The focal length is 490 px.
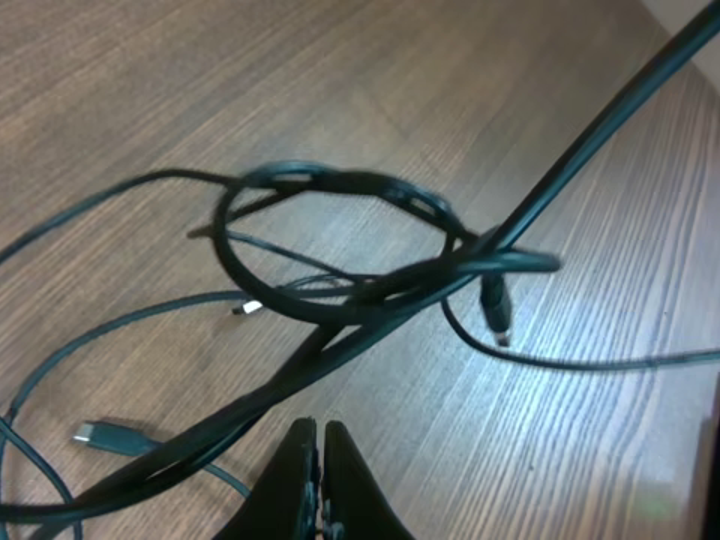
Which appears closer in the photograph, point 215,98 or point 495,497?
point 215,98

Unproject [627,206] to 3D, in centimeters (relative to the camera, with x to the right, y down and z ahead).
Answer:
(26.5, -6.3, 50.1)

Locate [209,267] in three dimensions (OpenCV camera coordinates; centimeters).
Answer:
(-8.6, -0.1, 27.3)

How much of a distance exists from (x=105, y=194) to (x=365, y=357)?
178 mm

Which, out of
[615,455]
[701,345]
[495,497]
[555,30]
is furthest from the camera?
[555,30]

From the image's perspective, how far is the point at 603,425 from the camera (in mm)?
395

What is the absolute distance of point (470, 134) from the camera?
16.39 inches

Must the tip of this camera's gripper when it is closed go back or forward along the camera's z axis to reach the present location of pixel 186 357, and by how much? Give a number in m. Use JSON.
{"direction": "forward", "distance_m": 0.158}

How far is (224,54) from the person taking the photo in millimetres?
318

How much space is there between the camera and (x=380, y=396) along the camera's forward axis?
30.4 cm

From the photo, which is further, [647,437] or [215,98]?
[647,437]

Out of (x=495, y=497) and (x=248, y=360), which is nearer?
(x=248, y=360)

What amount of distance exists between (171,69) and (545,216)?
12.57 inches

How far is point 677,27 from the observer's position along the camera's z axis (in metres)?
0.662

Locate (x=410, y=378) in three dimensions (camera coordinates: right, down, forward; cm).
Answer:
(3.2, 7.1, 31.9)

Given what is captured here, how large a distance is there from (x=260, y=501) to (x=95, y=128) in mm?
267

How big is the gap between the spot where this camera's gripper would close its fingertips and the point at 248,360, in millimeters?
183

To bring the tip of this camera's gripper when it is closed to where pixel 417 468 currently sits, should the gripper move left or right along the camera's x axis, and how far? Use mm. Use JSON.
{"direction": "right", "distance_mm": 43}

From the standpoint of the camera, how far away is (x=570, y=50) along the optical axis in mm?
535

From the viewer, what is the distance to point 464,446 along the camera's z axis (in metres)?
0.324

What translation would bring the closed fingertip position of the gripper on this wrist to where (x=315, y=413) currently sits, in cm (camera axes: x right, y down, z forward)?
(-1.8, 4.9, 18.5)

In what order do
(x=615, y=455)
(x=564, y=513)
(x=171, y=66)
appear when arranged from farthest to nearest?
(x=615, y=455), (x=564, y=513), (x=171, y=66)

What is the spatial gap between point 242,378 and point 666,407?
381 mm

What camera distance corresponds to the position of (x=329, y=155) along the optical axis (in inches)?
13.26

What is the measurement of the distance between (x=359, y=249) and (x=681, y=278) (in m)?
0.375

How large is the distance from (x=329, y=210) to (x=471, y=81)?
20.8cm

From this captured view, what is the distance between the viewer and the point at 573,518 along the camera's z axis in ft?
1.158
